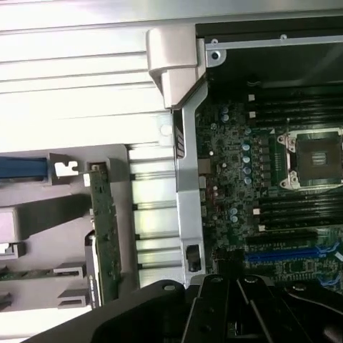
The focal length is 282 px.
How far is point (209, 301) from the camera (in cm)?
9.1
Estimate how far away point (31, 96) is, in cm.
36.8
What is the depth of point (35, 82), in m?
0.367
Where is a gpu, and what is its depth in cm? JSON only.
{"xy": [103, 236], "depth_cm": 30.6}
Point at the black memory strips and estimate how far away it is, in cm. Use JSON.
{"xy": [316, 211], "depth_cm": 35.4}
